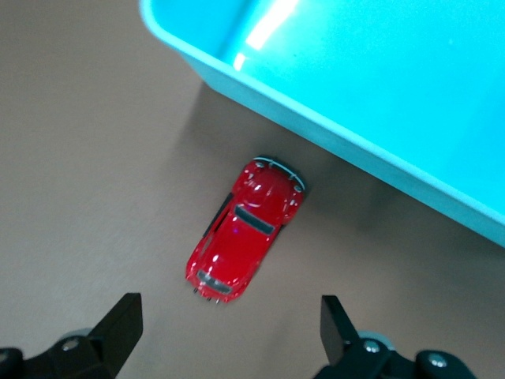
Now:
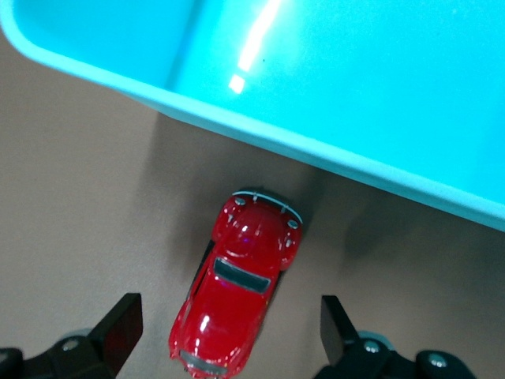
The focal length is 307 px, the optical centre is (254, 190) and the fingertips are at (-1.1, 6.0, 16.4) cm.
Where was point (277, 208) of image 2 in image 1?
[287, 175]
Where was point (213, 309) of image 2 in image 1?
[228, 242]
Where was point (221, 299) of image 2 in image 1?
[236, 235]
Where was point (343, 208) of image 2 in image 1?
[338, 184]
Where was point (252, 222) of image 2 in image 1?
[267, 181]
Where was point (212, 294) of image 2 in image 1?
[230, 231]
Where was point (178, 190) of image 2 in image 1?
[209, 149]
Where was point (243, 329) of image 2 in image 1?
[249, 261]
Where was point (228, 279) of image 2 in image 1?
[244, 220]
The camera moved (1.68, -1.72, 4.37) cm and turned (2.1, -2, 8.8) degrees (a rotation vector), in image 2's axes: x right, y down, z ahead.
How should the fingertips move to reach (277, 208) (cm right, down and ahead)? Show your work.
In image 1: (287, 175)
Lens distortion: small
Without the rotation = (287, 175) rotated by (-2.1, 2, -8.8) degrees = (296, 180)
Parallax in y = 180 - 208 = -28 px
Pixels from centre = 180 - 190 = -10 px
Depth = (focal length × move down - pixels from centre × move ahead) / parallax = (307 × (-1.72) - (-10) × 4.37) / (-28) = (-528.04 - (-43.7)) / (-28) = -484.34 / (-28) = 17.3 cm
Right of the camera = (x - centre x) × depth / focal length = (277 - 254) × 17.3 / 307 = 1.3 cm
Down from the camera = (y - centre y) × depth / focal length = (208 - 190) × 17.3 / 307 = 1.0 cm
From the fingertips = (right, down, depth) - fingertips = (1.3, 1.0, 17.3) - (-1.1, 6.0, 16.4) = (2.4, -5.0, 0.9) cm
Would the fingertips close on that exact spot? no
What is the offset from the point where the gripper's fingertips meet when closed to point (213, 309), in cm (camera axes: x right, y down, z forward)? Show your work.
In image 1: (228, 242)
Lens distortion: small
Without the rotation = (228, 242) rotated by (-2.1, 2, -8.8) degrees = (248, 256)
Parallax in y = 256 - 309 = -53 px
Pixels from centre = 256 - 190 = 66 px
Depth = (focal length × move down - pixels from centre × move ahead) / parallax = (307 × (-1.72) - 66 × 4.37) / (-53) = (-528.04 - 288.42) / (-53) = -816.46 / (-53) = 15.4 cm
Right of the camera = (x - centre x) × depth / focal length = (213 - 254) × 15.4 / 307 = -2.1 cm
Down from the camera = (y - centre y) × depth / focal length = (309 - 190) × 15.4 / 307 = 6.0 cm
From the fingertips = (right, down, depth) - fingertips = (-2.1, 6.0, 15.4) - (-1.1, 6.0, 16.4) = (-1.0, 0.0, -1.0) cm
Would the fingertips close on that exact spot? yes
